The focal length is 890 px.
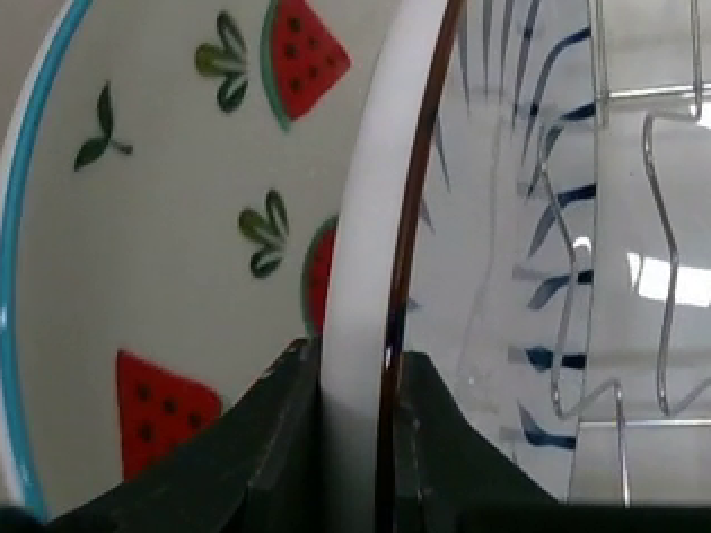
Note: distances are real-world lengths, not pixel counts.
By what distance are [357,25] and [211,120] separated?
0.199ft

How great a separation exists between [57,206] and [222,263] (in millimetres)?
53

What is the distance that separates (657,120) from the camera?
313 millimetres

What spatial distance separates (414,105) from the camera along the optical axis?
4.67 inches

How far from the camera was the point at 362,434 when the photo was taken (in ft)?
0.37

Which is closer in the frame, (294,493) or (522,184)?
(294,493)

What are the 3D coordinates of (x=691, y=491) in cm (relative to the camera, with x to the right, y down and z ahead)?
(12.1, 8.1, 31.3)

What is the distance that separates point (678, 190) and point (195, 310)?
7.71 inches

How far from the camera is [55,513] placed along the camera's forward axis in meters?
0.15

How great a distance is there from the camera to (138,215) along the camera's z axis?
0.17 metres

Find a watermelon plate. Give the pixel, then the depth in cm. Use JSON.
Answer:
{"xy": [159, 208], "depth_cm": 18.2}

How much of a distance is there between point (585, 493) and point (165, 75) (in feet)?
0.74

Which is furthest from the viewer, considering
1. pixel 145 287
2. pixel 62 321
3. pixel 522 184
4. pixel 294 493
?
pixel 522 184

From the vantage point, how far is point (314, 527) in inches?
4.61

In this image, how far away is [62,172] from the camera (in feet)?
0.50

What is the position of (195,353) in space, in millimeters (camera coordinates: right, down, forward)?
(-34, 19, 192)

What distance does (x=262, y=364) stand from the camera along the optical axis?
8.29 inches

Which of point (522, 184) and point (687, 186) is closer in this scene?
point (522, 184)
